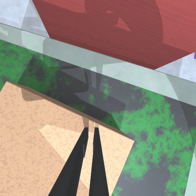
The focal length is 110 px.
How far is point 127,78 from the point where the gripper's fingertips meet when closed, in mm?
120

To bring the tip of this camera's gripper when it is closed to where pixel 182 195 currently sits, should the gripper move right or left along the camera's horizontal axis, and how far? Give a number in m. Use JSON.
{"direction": "right", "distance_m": 0.165}

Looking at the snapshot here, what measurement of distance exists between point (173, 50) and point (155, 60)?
0.498 ft

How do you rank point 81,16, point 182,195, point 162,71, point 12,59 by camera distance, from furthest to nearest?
1. point 162,71
2. point 81,16
3. point 182,195
4. point 12,59

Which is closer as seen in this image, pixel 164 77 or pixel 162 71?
pixel 164 77

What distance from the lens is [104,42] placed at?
702 mm

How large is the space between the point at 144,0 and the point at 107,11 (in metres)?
0.151

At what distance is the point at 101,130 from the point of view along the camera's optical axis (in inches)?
5.09

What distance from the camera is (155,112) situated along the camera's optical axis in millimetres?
199

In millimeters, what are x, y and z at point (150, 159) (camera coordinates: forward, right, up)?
(194, 94, -110)

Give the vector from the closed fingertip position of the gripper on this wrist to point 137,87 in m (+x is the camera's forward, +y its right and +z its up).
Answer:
(0.075, 0.079, 0.057)

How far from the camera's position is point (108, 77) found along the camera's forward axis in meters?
0.187

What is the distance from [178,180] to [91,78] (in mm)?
248

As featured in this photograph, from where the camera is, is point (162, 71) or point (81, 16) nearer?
point (81, 16)

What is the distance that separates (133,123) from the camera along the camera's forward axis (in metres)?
0.191

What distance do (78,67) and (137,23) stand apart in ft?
1.591

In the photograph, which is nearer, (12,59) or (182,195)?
(12,59)

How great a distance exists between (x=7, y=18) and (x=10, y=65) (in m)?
0.977

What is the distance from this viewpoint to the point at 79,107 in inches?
6.97

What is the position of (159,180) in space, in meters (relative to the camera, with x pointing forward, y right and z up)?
(0.195, 0.112, -0.150)

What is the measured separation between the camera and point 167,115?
203mm

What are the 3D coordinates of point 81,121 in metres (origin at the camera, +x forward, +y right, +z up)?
(0.126, -0.019, -0.027)

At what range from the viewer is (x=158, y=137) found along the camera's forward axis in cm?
19.8

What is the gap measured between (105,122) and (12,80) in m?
0.159

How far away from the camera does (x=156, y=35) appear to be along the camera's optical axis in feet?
1.773

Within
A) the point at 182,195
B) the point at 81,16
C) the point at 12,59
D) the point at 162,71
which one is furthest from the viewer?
the point at 162,71
